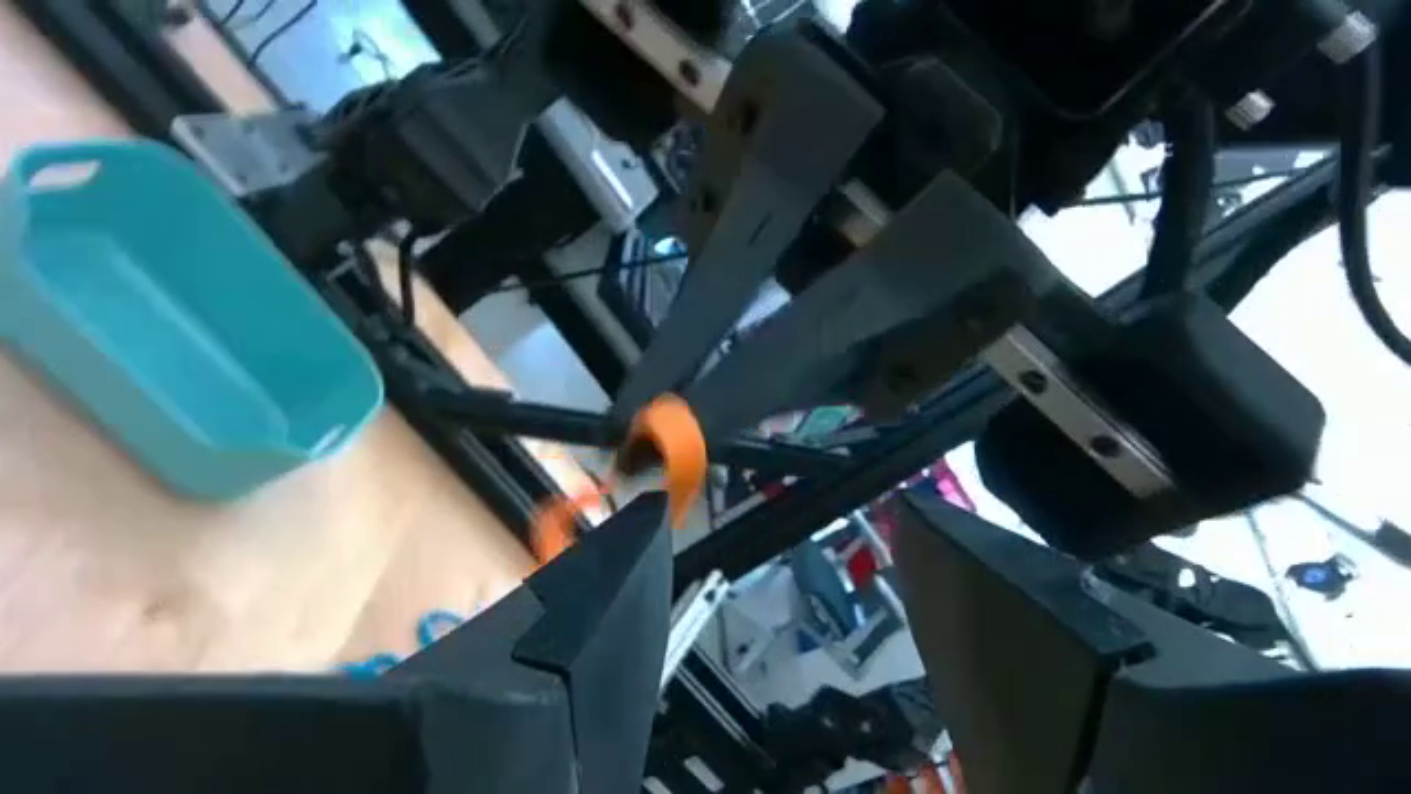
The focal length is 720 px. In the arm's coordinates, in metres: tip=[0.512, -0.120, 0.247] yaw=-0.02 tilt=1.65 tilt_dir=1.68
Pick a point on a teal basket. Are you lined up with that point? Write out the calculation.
Teal basket: pixel (164, 312)
Where the gripper would land if it went straight down: below the picture
Gap right in the picture ≈ -0.169 m
Gap up in the picture ≈ 0.245 m
Picture right, in the arm's axes = (cos(yaw), sin(yaw)) = (cos(-0.02), sin(-0.02)) = (1.000, -0.020)
Picture up, in the arm's axes = (-sin(yaw), cos(yaw)) = (0.020, 1.000)
Move = gap right × picture right + gap up × picture up = -0.169 × (1.000, -0.020) + 0.245 × (0.020, 1.000) = (-0.164, 0.248) m
Goal = tip + move = (0.512, -0.120) + (-0.164, 0.248) = (0.348, 0.128) m
Length of the move = √((-0.164)² + 0.248²) = 0.297 m
Lined up (within 0.02 m)? 0.297 ≥ 0.02, so no
